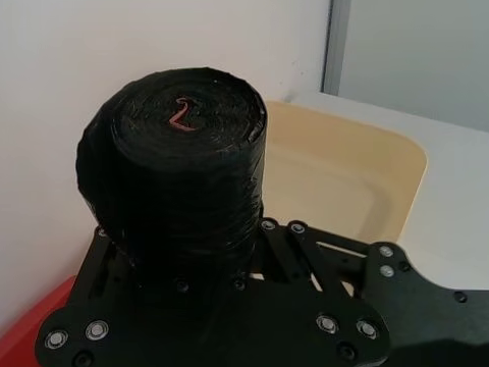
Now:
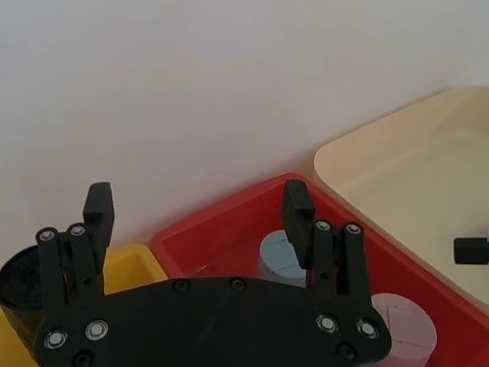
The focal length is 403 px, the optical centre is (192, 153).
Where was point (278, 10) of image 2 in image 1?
out of view
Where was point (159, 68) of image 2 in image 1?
out of view
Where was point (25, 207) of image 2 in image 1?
out of view
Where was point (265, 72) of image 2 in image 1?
out of view
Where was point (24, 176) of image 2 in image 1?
out of view
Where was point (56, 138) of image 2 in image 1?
out of view
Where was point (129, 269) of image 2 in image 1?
out of view
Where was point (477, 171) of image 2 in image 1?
[272, 187]
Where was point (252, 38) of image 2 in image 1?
out of view
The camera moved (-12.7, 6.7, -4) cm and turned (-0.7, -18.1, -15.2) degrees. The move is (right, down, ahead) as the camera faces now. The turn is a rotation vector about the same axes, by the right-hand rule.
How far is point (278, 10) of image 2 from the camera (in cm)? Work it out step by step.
In image 1: out of view, so can't triangulate
Depth ≈ 35.3 cm
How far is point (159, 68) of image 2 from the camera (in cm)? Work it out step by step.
In image 1: out of view, so can't triangulate
Depth ≈ 31.6 cm
